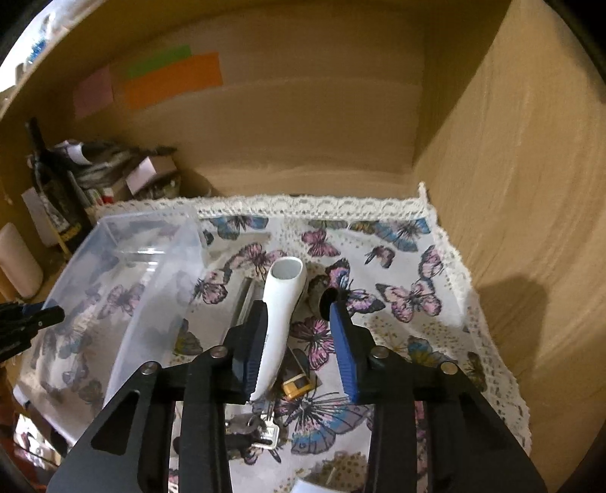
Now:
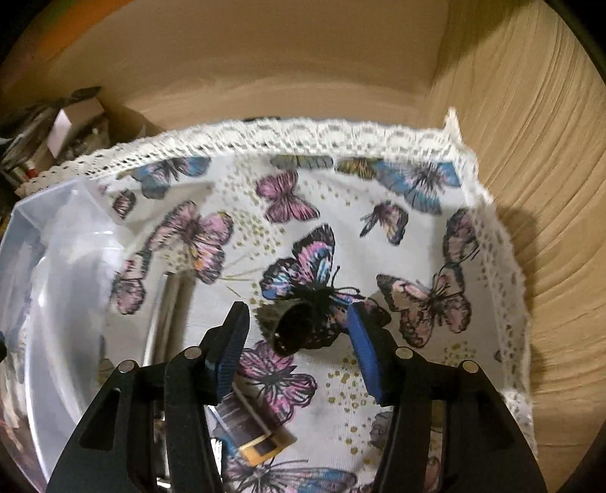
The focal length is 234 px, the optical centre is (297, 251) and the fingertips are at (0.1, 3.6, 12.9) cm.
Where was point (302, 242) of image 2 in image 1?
[330, 267]
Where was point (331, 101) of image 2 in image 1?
[345, 183]
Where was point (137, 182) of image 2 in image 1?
[214, 226]
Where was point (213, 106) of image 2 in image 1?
[265, 182]
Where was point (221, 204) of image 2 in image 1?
[279, 246]
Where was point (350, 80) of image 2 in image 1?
[356, 167]
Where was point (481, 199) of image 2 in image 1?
[440, 236]
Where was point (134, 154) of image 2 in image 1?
[209, 207]
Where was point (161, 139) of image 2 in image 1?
[232, 200]
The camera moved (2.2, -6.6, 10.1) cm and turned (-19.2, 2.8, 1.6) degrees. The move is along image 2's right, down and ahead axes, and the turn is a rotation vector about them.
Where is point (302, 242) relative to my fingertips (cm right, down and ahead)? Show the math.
In image 1: (330, 267)
Lens distortion: small
Corrected for the turn = (330, 267) rotated by (19.2, -2.8, -1.6) degrees = (319, 186)
Parallax in y = 186 − 242 = -56 px
Pixels from centre = 186 − 251 = -65 px
Depth = (focal length × move down − pixels from centre × move ahead) ÷ parallax = (234 × (-6.6) − (-65) × 10.1) ÷ (-56) = (-1544.4 − (-656.5)) ÷ (-56) = -887.9 ÷ (-56) = 15.9 cm
Right of the camera = (x − centre x) × depth ÷ focal length = (302 − 297) × 15.9 ÷ 234 = 0.3 cm
Down from the camera = (y − centre y) × depth ÷ focal length = (242 − 251) × 15.9 ÷ 234 = -0.6 cm
From the fingertips = (right, down, depth) − fingertips = (0.3, -0.6, 15.9) − (0.1, 3.6, 12.9) = (0.2, -4.2, 3.0) cm
Would the fingertips close on that exact spot? no
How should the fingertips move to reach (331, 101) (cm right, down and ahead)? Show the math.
In image 1: (345, 183)
Lens distortion: too large to triangulate
Depth ≈ 23.6 cm
Right of the camera ≈ 4.1 cm
Down from the camera ≈ -17.8 cm
From the fingertips = (right, down, depth) − fingertips = (4.1, -17.8, 23.6) − (0.1, 3.6, 12.9) = (4.0, -21.4, 10.7) cm
Would the fingertips close on that exact spot? no
